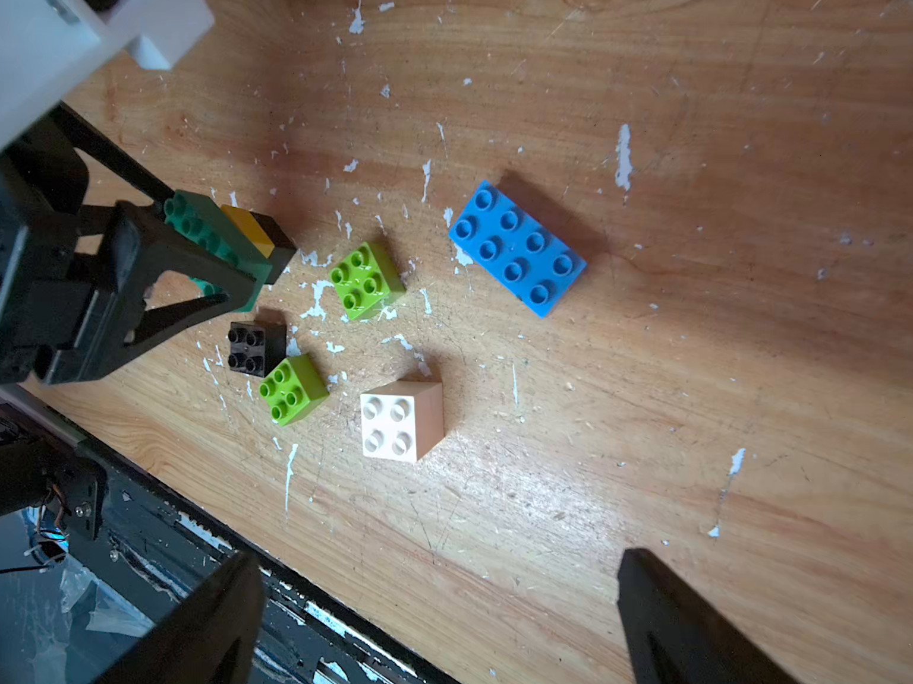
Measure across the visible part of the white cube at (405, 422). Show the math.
Physical span ≈ 4.6 cm
Endpoints: (361, 422), (443, 422)
Span in pixels = 443 − 361 = 82 px
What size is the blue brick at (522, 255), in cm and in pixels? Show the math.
Physical span ≈ 6.3 cm
Endpoints: (464, 208), (566, 291)
Span in pixels = √((566 − 464)² + (291 − 208)²) = 132 px
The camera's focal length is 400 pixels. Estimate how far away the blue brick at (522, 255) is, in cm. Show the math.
Depth = focal length × physical span ÷ span in pixels = 400 × 6.3 ÷ 132 = 19.1 cm
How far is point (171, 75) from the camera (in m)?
0.303
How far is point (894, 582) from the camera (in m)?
0.163
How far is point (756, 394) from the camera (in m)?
0.176
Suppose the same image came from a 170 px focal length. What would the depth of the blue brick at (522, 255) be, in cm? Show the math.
Depth = focal length × physical span ÷ span in pixels = 170 × 6.3 ÷ 132 = 8.1 cm
